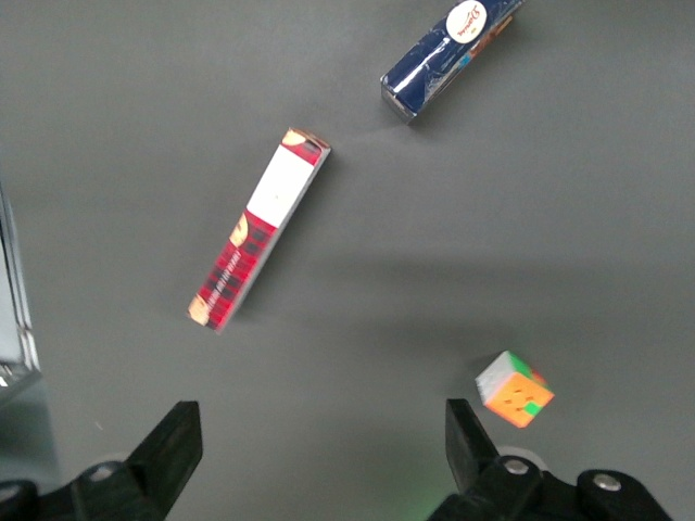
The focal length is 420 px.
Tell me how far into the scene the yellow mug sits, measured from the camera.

no yellow mug visible

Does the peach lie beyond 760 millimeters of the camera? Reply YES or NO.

not visible

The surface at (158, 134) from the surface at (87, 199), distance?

about 130 millimeters

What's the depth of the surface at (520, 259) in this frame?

about 509 millimeters

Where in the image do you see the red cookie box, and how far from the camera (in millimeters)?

(258, 229), 439 millimeters

